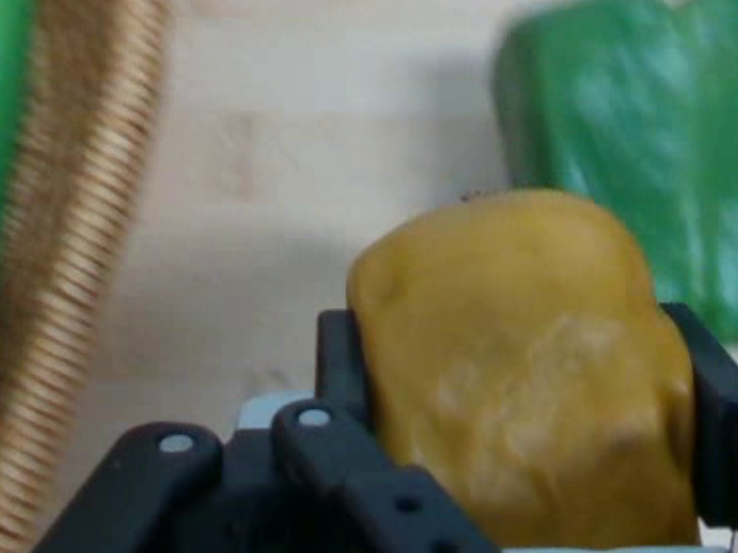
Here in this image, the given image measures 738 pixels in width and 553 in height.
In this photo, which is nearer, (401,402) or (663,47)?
(401,402)

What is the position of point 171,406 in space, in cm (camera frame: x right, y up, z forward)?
(-5.1, -3.4, 30.2)

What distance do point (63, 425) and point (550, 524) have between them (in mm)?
117

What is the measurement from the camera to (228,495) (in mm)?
139

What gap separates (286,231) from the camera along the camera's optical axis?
0.307 metres

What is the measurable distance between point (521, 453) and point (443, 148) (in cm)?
16.3

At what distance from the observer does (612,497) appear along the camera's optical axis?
0.511 ft

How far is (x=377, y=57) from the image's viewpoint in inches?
12.36

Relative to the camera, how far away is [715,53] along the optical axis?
0.240 metres

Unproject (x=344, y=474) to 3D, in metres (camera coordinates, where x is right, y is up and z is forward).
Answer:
(-0.003, -0.022, 0.131)

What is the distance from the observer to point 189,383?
302 millimetres

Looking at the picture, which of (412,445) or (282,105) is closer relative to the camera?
(412,445)

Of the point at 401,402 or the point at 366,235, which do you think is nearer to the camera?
the point at 401,402

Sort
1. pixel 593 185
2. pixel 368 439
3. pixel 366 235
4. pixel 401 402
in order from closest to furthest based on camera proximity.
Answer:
pixel 368 439
pixel 401 402
pixel 593 185
pixel 366 235

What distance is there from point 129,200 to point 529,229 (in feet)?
0.308

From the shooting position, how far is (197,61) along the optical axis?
0.316 metres

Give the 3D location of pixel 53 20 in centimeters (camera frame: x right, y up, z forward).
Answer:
(-8.3, 6.7, 30.4)

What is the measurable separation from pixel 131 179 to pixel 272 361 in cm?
8.2

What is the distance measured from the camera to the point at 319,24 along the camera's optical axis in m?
0.316

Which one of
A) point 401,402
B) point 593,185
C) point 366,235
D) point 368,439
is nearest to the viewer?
point 368,439

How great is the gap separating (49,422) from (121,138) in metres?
0.058

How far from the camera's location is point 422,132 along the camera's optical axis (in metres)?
0.310

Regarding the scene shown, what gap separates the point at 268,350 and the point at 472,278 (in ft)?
0.449
